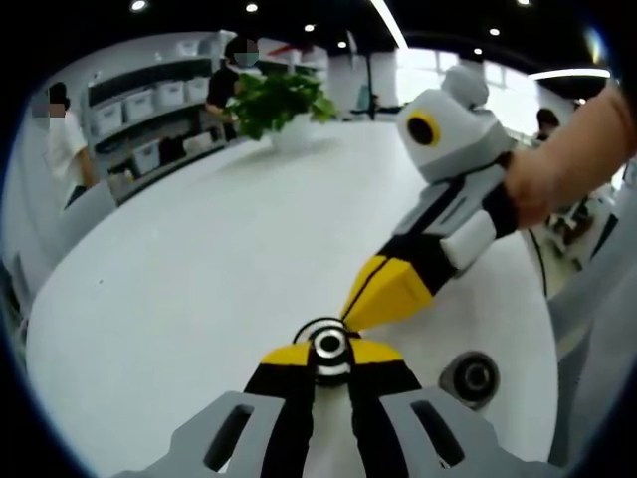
Now find how far pixel x=182, y=125 is from the small silver ringed wheel at x=328, y=349. I need it in centimetres. No need to be exact. Answer: 277
depth check: pixel x=245, y=180 vs the small silver ringed wheel at x=328, y=349, which is farther Answer: pixel x=245, y=180
need distance pixel x=245, y=180 to pixel x=332, y=374
I need it in centimetres. No need to be exact. Answer: 45
Estimate the real-world distance between pixel x=413, y=384 and pixel x=324, y=129. I need it in centimetres. No need to be exact. Answer: 118
